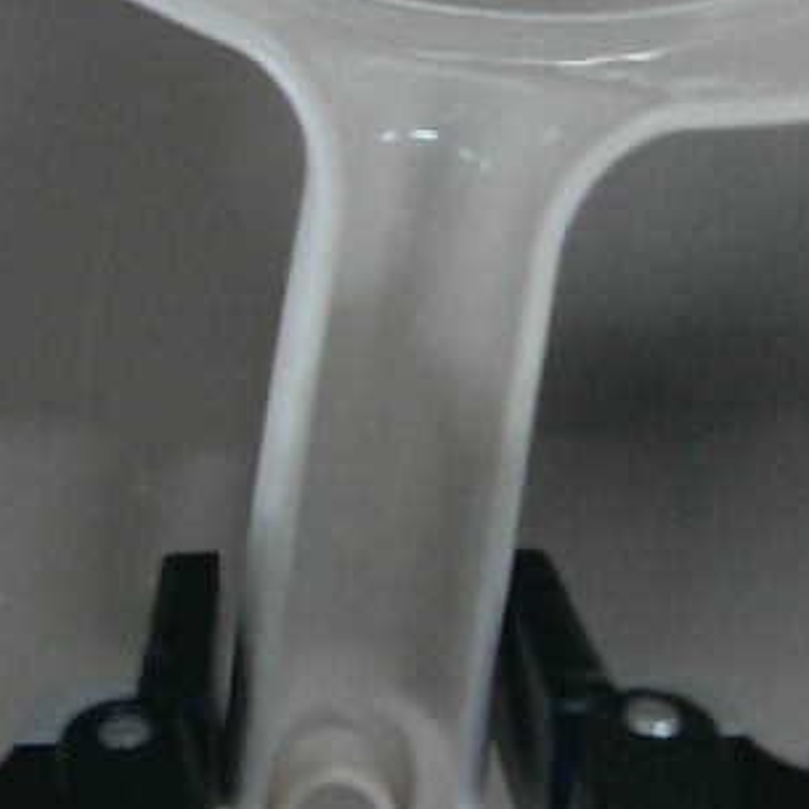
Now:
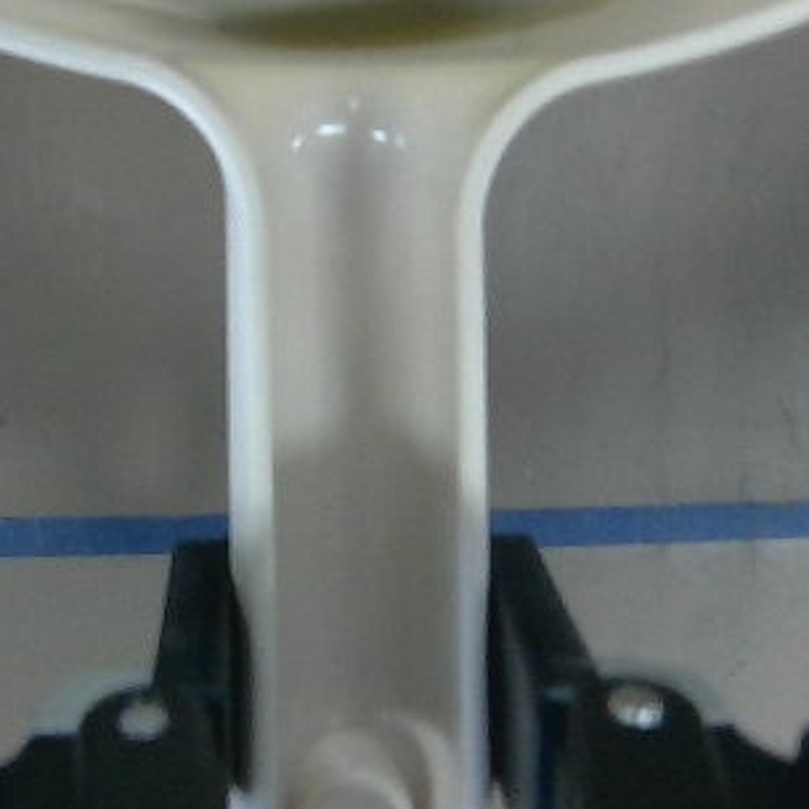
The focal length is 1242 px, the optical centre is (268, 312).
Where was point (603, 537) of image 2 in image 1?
out of view
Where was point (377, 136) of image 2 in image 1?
moved
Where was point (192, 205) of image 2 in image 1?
hidden
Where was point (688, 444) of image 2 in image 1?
out of view
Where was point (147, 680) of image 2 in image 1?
on the gripper
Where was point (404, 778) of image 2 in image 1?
moved
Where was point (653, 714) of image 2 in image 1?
on the gripper
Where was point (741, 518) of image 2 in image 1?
out of view
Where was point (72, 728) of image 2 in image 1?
on the gripper
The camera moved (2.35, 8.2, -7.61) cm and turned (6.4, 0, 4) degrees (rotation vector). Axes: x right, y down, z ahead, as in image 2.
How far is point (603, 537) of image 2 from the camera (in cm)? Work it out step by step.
Match in image 1: out of view, so can't triangulate
Depth by eye ≈ 30.4 cm
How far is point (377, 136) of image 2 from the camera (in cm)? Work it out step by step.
Match in image 1: it moved, so can't triangulate
Depth by eye ≈ 15.1 cm
